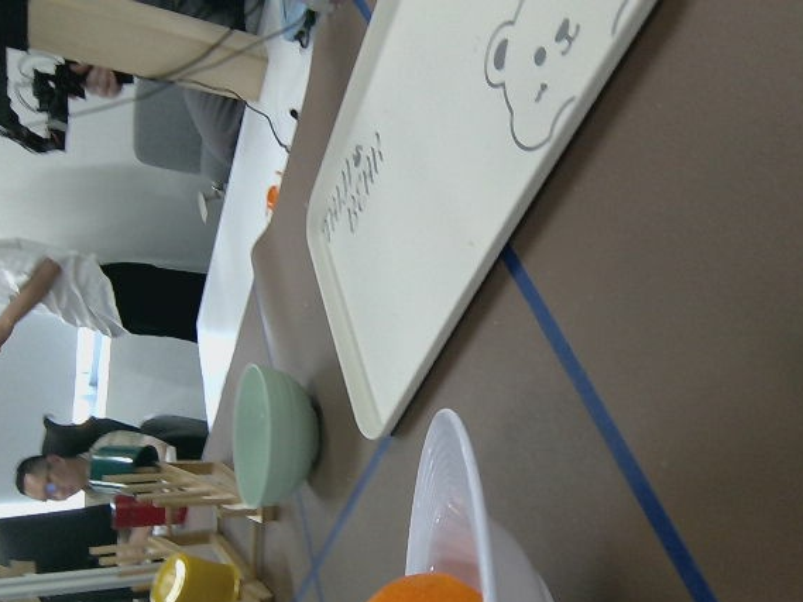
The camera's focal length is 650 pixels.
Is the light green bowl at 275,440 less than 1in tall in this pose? No.
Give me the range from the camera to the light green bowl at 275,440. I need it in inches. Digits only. 22.2
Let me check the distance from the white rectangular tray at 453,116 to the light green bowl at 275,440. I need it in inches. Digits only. 12.3
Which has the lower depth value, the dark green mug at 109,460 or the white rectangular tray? white rectangular tray
